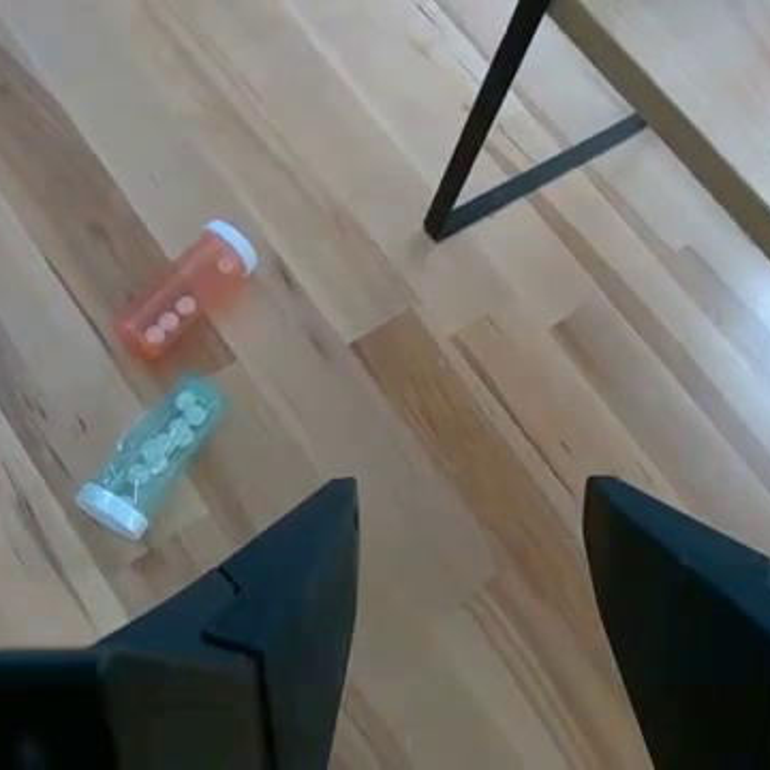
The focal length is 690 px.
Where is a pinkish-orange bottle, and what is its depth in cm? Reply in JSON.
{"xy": [217, 264], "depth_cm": 30.2}
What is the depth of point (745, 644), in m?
0.063
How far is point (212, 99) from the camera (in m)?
0.346
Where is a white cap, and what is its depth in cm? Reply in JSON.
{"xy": [101, 503], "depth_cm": 23.9}
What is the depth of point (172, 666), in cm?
4.3
